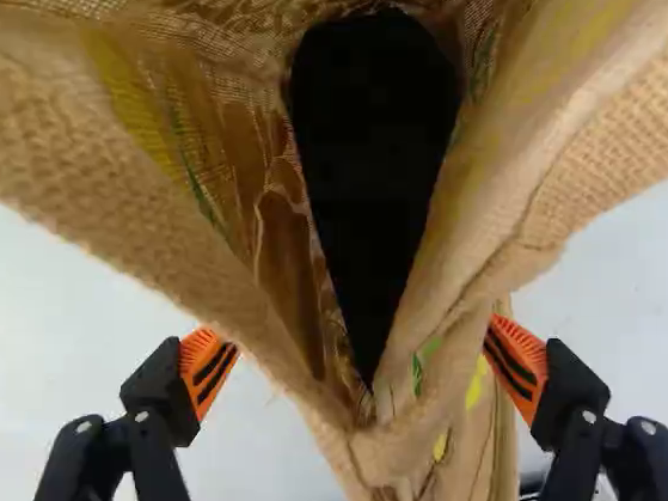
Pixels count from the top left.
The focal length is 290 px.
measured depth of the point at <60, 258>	424 mm
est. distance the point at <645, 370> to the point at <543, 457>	216 mm
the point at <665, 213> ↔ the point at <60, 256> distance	780 mm
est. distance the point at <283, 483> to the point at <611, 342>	605 mm
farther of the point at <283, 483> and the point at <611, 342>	the point at <283, 483>
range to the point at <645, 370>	372 mm
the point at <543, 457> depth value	444 mm
